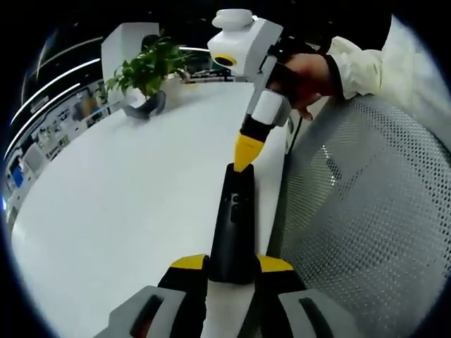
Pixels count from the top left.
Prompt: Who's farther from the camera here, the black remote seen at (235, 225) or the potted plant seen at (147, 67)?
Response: the potted plant

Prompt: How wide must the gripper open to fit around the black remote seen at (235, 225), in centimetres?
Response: 3.3 centimetres

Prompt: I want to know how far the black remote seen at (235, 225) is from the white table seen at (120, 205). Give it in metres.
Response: 0.172 metres

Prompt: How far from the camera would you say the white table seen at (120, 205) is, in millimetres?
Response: 168 millimetres

